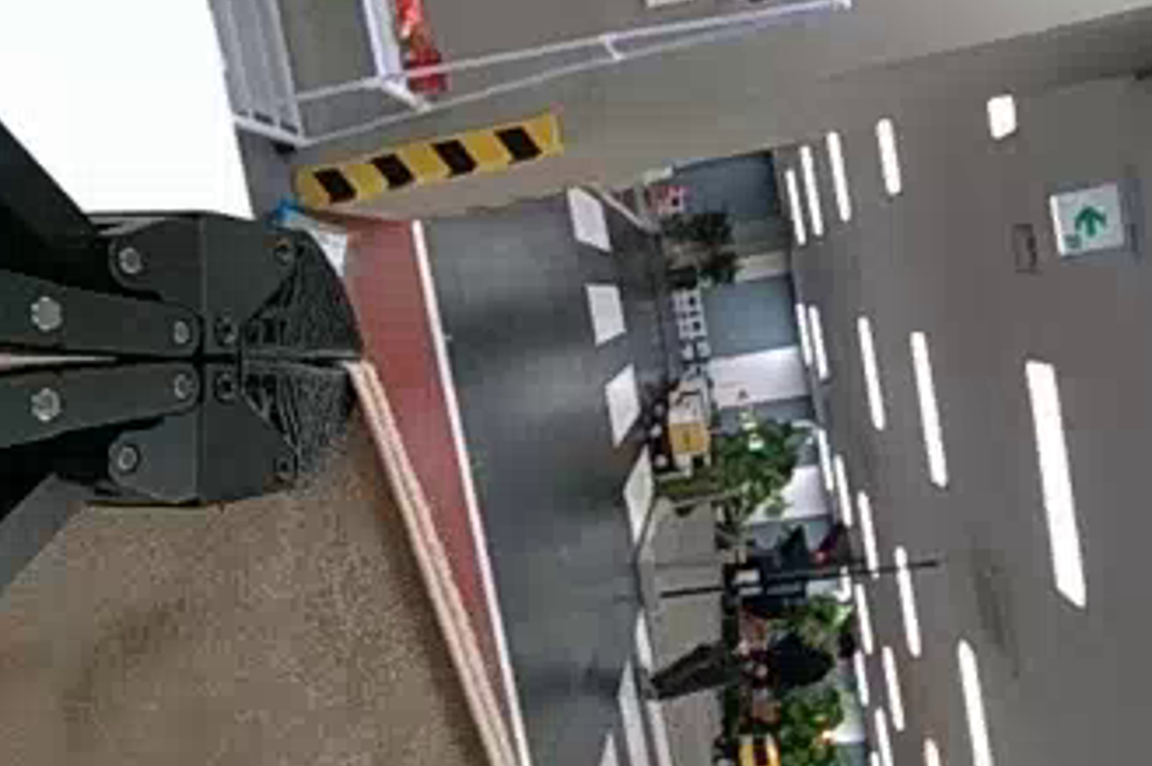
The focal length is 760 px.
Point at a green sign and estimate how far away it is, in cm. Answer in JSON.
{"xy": [1090, 218], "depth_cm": 274.0}
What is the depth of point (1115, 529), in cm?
331.9
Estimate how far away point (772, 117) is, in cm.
224.9
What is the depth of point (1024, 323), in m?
3.969
